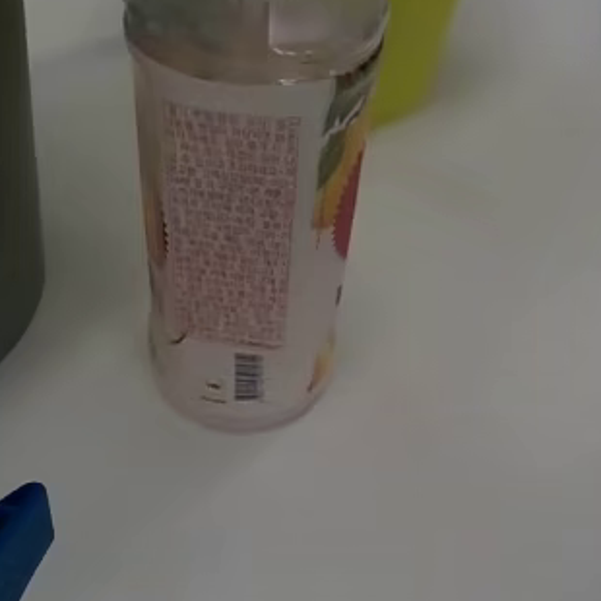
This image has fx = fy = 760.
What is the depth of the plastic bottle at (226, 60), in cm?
18.7
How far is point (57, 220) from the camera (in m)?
0.335
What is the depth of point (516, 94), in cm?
45.6
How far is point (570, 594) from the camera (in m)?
0.242
